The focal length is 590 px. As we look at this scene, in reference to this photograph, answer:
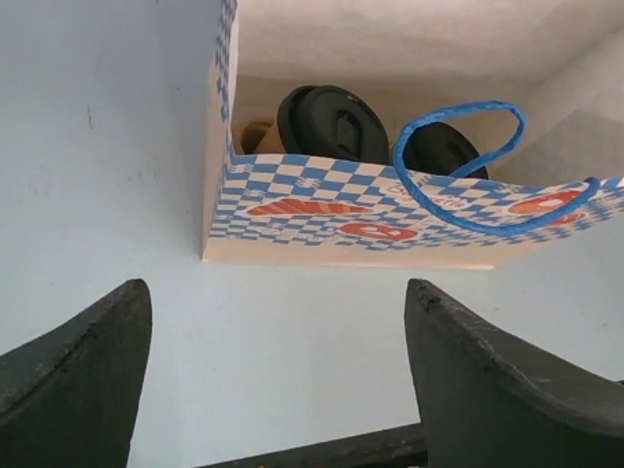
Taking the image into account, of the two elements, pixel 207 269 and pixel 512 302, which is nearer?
pixel 207 269

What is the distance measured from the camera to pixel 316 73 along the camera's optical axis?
489 mm

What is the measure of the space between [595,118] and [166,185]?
13.56 inches

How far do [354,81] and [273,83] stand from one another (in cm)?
6.9

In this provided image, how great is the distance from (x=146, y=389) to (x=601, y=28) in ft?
1.449

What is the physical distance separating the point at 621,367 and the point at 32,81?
62.3 cm

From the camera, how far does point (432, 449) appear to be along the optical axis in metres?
0.125

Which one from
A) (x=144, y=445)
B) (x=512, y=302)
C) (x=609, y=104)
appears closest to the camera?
(x=609, y=104)

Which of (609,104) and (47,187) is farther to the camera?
(47,187)

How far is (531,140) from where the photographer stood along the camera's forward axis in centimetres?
46.1

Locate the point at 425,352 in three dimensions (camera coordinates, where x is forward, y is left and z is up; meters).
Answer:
(0.129, -0.024, -0.025)

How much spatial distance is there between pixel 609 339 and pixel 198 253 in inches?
16.25

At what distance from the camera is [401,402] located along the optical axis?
538 millimetres

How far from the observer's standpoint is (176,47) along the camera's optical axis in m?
0.551

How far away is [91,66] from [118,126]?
0.064 metres

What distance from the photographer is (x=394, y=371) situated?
54.2 centimetres

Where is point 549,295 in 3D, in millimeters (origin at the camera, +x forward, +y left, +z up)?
(592, -233, -61)

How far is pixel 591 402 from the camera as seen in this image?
2.91 inches

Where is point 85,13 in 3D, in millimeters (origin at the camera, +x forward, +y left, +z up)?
(536, 213, 207)

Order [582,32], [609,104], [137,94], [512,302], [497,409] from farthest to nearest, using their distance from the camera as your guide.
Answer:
[512,302] → [137,94] → [582,32] → [609,104] → [497,409]

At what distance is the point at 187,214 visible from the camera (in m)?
0.523

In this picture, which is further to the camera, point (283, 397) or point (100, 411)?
point (283, 397)

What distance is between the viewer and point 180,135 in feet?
1.758
